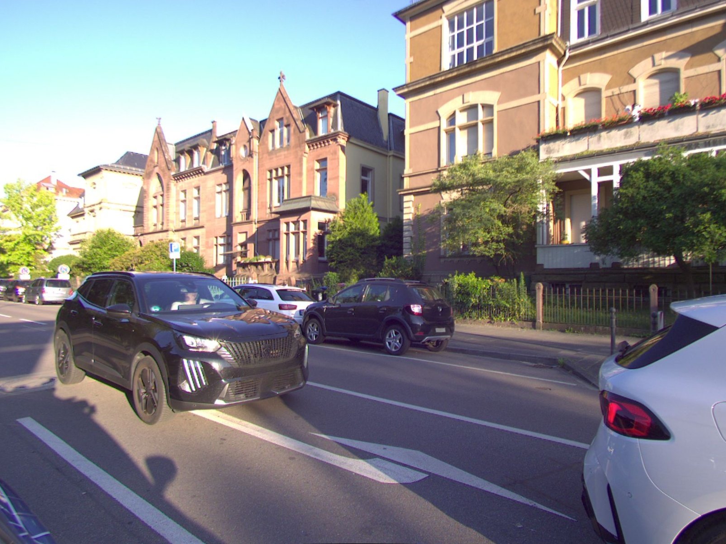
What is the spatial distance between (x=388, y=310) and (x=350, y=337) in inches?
49.6

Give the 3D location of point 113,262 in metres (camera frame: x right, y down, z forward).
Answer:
(-18.45, -0.67, 33.53)

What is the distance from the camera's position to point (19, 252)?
5803cm

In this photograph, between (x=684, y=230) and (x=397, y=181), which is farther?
(x=397, y=181)

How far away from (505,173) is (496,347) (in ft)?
19.6

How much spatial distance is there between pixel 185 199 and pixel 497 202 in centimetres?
3078

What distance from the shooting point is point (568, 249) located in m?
16.8

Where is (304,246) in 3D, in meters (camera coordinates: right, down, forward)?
(-3.40, -1.42, 26.52)

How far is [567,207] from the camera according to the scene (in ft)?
61.1

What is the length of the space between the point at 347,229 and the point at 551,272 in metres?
10.5

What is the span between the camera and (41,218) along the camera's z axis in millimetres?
58770

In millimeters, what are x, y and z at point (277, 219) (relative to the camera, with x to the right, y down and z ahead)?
(-5707, -3462, 30451)

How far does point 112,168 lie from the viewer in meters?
51.2

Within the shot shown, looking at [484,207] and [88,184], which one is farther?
[88,184]

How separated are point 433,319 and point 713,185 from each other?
744cm

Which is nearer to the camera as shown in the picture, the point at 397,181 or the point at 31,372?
the point at 31,372

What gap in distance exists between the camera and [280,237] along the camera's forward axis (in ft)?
90.1

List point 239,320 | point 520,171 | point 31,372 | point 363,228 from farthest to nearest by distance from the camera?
point 363,228
point 520,171
point 31,372
point 239,320

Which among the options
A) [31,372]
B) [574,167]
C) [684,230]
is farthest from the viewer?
[574,167]

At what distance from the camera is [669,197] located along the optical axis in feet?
39.4

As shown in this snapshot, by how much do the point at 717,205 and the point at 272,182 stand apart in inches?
1006

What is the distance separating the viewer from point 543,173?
1410 centimetres

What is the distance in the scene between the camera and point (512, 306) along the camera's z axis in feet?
45.9
